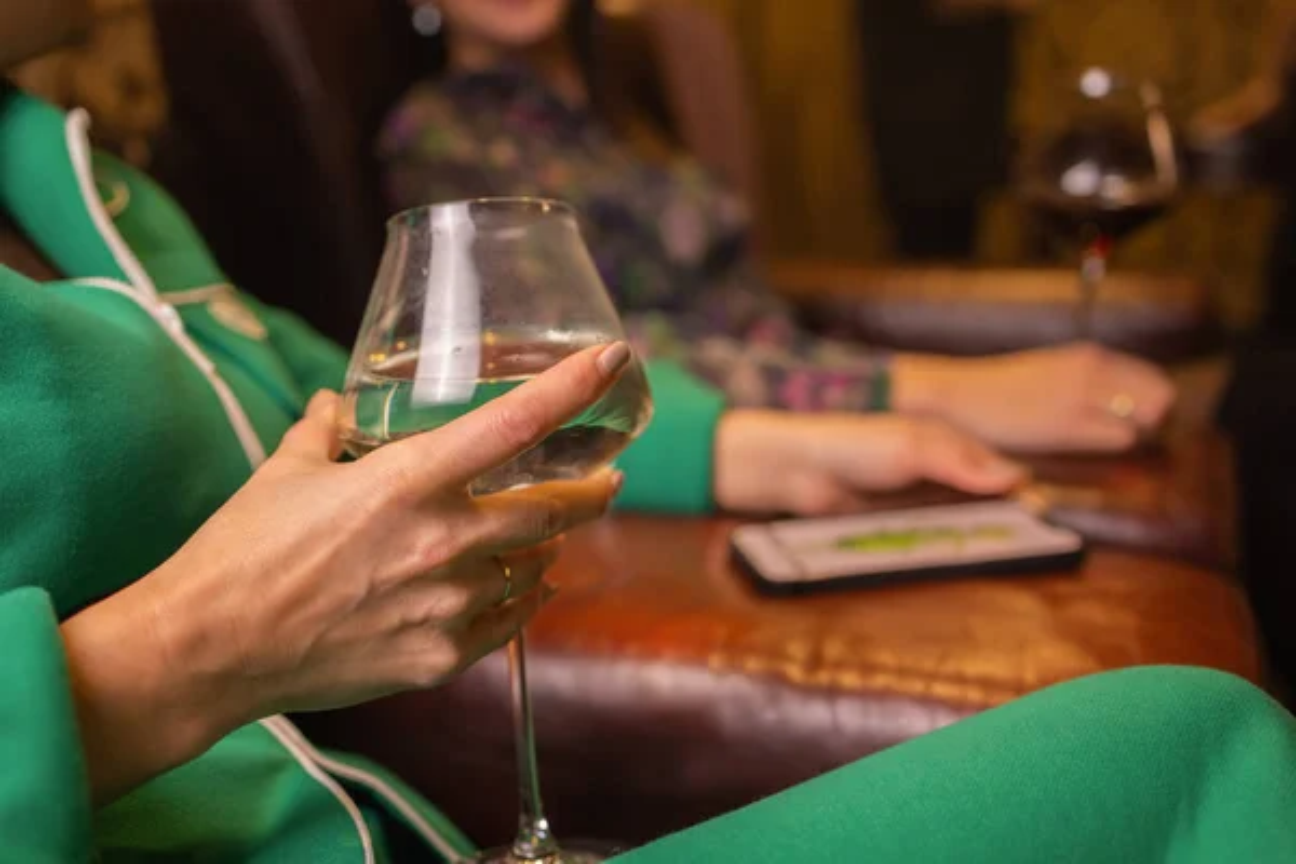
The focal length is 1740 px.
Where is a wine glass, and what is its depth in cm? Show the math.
Position in the image: (1102, 173)
Endpoints: (1078, 335), (1124, 78)
Apparent size = sqrt((1124 - 1078)^2 + (335 - 78)^2) = 261 px
Physical size ≈ 14.5 cm
Depth = focal length * physical size / apparent size = 1740 * 14.5 / 261 = 96.7 cm
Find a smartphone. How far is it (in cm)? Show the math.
Position in the image: (903, 545)
Endpoints: (735, 558), (1081, 536)
Apparent size = sqrt((1081 - 735)^2 + (558 - 536)^2) = 347 px
Physical size ≈ 16.4 cm
Depth = focal length * physical size / apparent size = 1740 * 16.4 / 347 = 82.2 cm
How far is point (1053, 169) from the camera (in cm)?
99.1
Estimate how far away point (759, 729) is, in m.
0.715
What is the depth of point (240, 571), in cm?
59.0
